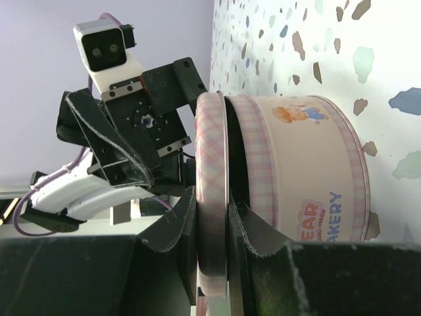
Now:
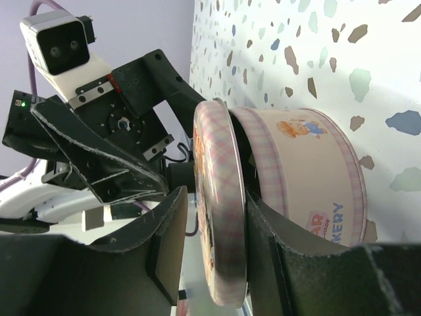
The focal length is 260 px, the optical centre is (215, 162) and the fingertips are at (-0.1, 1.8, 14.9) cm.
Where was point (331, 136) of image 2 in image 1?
[333, 122]
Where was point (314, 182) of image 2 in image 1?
[309, 169]
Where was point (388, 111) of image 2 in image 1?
[391, 91]
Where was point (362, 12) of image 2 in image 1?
out of view
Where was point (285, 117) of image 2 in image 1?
[284, 103]
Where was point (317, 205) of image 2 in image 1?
[311, 193]
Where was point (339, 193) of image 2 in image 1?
[337, 182]
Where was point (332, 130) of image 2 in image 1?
[335, 116]
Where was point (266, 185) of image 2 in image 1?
[254, 170]
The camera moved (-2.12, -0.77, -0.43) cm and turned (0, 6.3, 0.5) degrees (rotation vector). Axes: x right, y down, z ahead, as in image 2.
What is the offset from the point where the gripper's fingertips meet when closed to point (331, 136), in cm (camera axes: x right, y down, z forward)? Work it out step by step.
Match in image 1: (333, 122)
Lens distortion: small
Without the rotation = (333, 122) rotated by (0, -6.3, -0.5) degrees = (300, 123)
Disparity in x = 300 - 331 = -31 px
Pixels from centre = 300 - 215 = 85 px
Depth = (focal length · move right - pixels from centre · move ahead) / disparity = (260 · (-2.12) - 85 · (-0.43)) / (-31) = (-551.2 - (-36.55)) / (-31) = -514.65 / (-31) = 16.6 cm
Right of the camera = (x - centre x) · depth / focal length = (331 - 215) · 16.6 / 260 = 7.4 cm
Down from the camera = (y - centre y) · depth / focal length = (136 - 162) · 16.6 / 260 = -1.7 cm
Offset = (right, down, depth) - fingertips = (7.4, -1.7, 16.6) - (-0.1, 1.8, 14.9) = (7.5, -3.5, 1.7) cm
Would the fingertips close on that exact spot? no
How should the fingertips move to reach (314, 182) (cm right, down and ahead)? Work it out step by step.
Match in image 1: (309, 169)
Lens distortion: small
Without the rotation = (309, 169) rotated by (0, -6.3, -0.5) degrees = (278, 168)
Disparity in x = 278 - 314 = -36 px
Pixels from centre = 278 - 215 = 63 px
Depth = (focal length · move right - pixels from centre · move ahead) / disparity = (260 · (-2.12) - 63 · (-0.43)) / (-36) = (-551.2 - (-27.09)) / (-36) = -524.11 / (-36) = 14.6 cm
Right of the camera = (x - centre x) · depth / focal length = (314 - 215) · 14.6 / 260 = 5.6 cm
Down from the camera = (y - centre y) · depth / focal length = (182 - 162) · 14.6 / 260 = 1.1 cm
Offset = (right, down, depth) - fingertips = (5.6, 1.1, 14.6) - (-0.1, 1.8, 14.9) = (5.7, -0.7, -0.3) cm
Would the fingertips close on that exact spot? no
